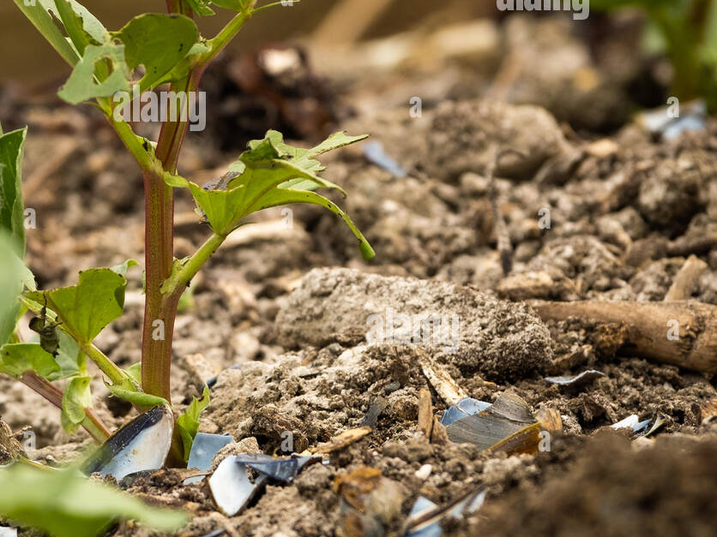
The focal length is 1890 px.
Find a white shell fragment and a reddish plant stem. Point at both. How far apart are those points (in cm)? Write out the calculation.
White shell fragment: at (136, 446), depth ≈ 44.4 cm
Reddish plant stem: at (161, 251), depth ≈ 44.6 cm
Difference across the image ≈ 4.6 cm
Depth difference = 44.6 - 44.4 = 0.2 cm
Straight-line distance = sqrt(difference across the image^2 + depth difference^2) = sqrt(4.6^2 + 0.2^2) = 4.6 cm
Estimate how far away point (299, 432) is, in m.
0.454
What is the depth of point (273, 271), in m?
0.576
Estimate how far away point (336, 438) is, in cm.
44.9
